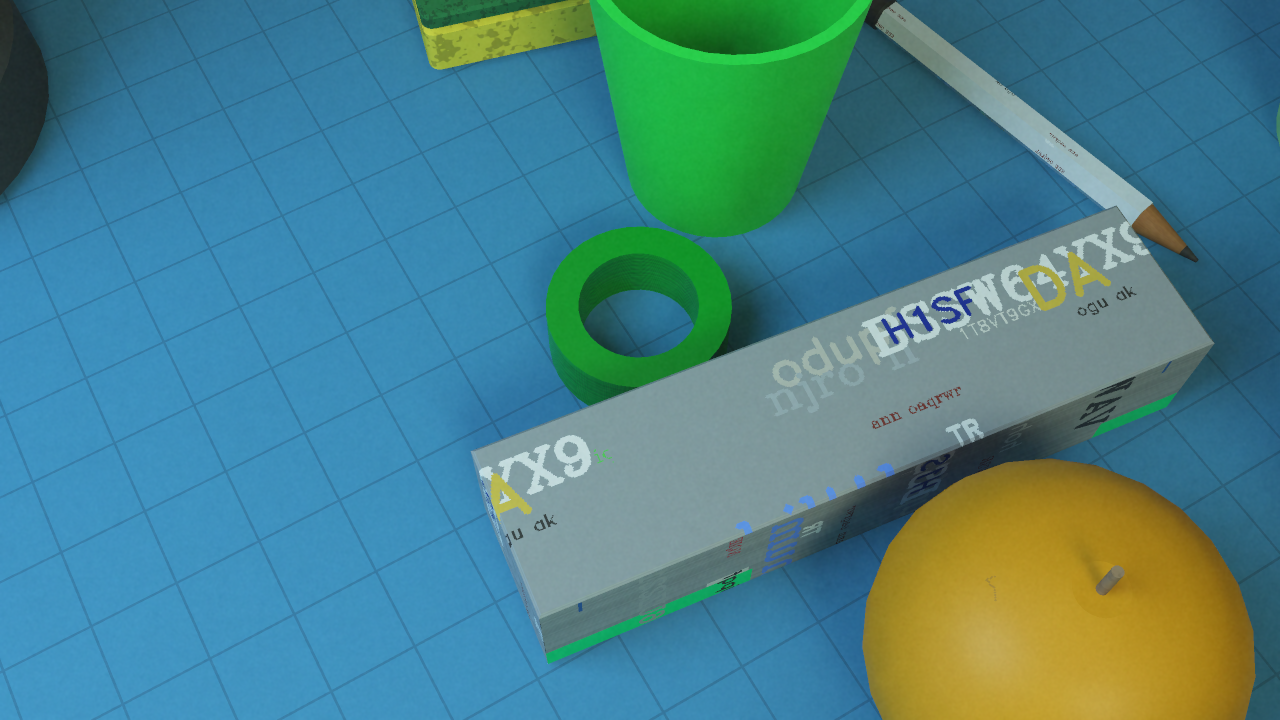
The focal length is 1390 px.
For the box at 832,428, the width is 5.5cm.
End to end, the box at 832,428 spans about 18.0cm.
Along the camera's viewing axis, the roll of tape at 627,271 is 38.5cm out.
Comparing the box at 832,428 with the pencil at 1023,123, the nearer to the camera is the box.
